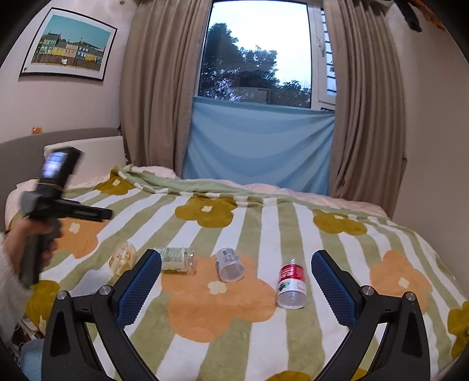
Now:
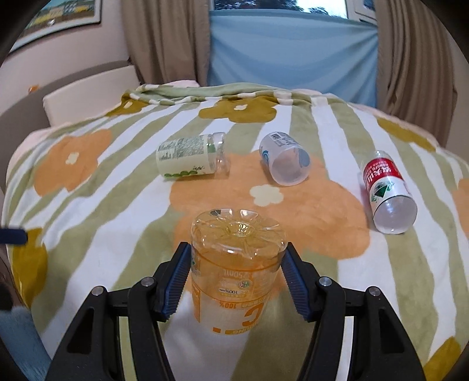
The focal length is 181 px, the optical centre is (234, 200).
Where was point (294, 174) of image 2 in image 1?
[235, 274]
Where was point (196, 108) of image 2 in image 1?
[173, 204]
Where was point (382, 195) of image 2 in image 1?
[280, 290]
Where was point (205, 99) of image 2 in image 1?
[180, 193]
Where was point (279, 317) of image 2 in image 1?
[220, 345]
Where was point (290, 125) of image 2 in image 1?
[241, 230]
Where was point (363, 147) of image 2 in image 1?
[292, 247]
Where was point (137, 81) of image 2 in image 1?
[124, 153]
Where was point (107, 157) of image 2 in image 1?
[106, 238]
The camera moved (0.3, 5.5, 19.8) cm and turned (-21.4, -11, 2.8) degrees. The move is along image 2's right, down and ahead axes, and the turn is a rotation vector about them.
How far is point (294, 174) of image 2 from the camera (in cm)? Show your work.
Match in image 1: (235, 274)
Lens distortion: too large to triangulate
Depth ≈ 24.4 cm
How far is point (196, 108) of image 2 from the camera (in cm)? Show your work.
Match in image 1: (173, 204)
Lens distortion: too large to triangulate
Depth ≈ 55.1 cm
